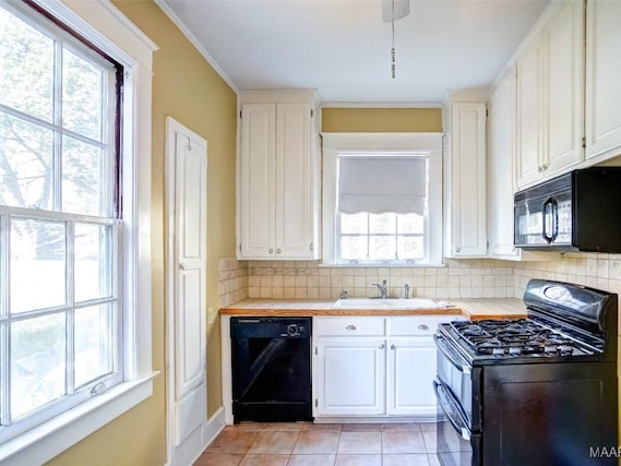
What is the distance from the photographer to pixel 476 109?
335 centimetres

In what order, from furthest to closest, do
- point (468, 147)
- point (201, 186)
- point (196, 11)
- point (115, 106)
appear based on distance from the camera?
1. point (468, 147)
2. point (201, 186)
3. point (196, 11)
4. point (115, 106)

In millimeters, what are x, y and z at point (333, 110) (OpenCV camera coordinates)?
(205, -1091, 3718)

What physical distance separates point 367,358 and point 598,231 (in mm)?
1762

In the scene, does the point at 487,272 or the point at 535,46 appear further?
the point at 487,272

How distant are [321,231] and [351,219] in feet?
1.00

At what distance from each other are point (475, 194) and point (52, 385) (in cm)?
305

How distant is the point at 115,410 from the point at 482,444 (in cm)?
155

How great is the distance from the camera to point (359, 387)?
121 inches

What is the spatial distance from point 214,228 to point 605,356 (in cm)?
235

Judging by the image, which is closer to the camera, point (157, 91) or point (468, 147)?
point (157, 91)

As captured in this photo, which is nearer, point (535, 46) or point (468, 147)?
point (535, 46)

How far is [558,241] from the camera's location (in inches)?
79.2

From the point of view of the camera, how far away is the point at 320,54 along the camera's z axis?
107 inches

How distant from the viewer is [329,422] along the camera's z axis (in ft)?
10.3

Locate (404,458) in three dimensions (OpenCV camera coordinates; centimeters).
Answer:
(59, 142, 262)

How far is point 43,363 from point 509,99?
3.03 metres

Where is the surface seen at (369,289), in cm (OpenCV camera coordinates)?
(52, 50, 367)

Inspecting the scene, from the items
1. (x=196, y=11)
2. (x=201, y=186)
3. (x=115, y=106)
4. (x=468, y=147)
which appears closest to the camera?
(x=115, y=106)

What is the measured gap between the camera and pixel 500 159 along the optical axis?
3.06 meters

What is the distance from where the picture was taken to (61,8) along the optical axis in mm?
1452

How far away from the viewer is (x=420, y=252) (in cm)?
374

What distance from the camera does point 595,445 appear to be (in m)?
1.76
